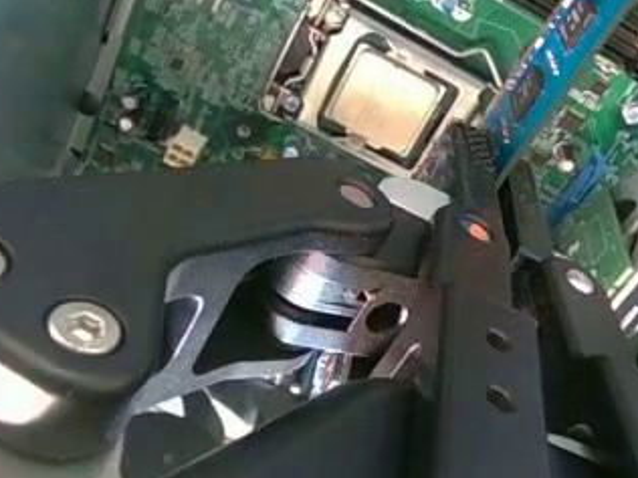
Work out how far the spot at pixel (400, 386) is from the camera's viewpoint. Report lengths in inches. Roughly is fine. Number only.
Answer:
4
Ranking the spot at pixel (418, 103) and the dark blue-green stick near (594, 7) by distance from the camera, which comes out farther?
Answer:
spot at pixel (418, 103)
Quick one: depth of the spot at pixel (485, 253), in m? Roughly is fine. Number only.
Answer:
0.12
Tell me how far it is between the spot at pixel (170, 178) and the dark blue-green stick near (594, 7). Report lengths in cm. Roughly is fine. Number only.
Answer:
9
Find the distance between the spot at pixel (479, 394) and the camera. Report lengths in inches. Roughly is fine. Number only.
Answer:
3
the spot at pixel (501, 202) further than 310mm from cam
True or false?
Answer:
false
